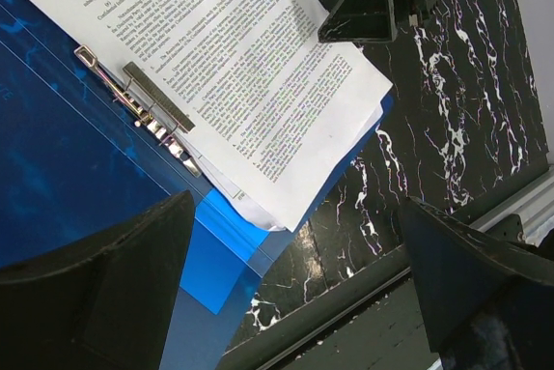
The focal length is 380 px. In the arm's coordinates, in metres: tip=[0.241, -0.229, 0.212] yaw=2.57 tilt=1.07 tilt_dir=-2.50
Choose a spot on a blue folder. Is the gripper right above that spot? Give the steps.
Blue folder: pixel (77, 171)
Going straight down, the gripper lands at: (173, 197)
Gap right in the picture ≈ -0.070 m
Gap up in the picture ≈ 0.019 m
Picture right, in the arm's axes = (cos(yaw), sin(yaw)) = (cos(2.57), sin(2.57)) = (-0.841, 0.541)
Picture up, in the arm's axes = (-sin(yaw), cos(yaw)) = (-0.541, -0.841)
Move = gap right × picture right + gap up × picture up = -0.070 × (-0.841, 0.541) + 0.019 × (-0.541, -0.841) = (0.049, -0.054) m
Target = tip + move = (0.241, -0.229) + (0.049, -0.054) = (0.290, -0.283) m
Length of the move = √(0.049² + (-0.054)²) = 0.073 m
Lined up (within 0.02 m)? 0.073 ≥ 0.02, so no
